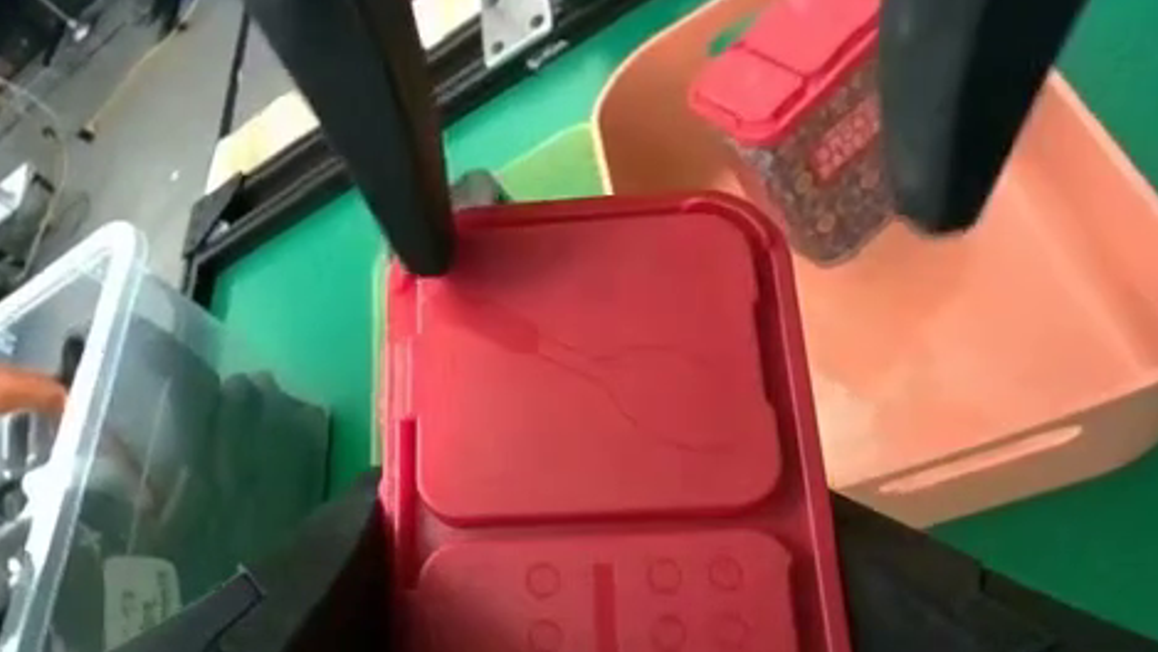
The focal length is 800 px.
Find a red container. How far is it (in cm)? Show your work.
Position in the image: (623, 643)
Endpoints: (386, 504), (828, 495)
Size in the image = √((828 − 386)² + (504 − 495)²) = 442 px
Real size ≈ 4.7 cm
Distance = focal length × real size ÷ size in the image = 800 × 4.7 ÷ 442 = 8.5 cm
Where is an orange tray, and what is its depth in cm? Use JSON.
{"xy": [1018, 339], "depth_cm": 26.3}
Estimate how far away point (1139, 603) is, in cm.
21.7
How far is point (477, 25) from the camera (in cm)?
54.6
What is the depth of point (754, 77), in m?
0.28
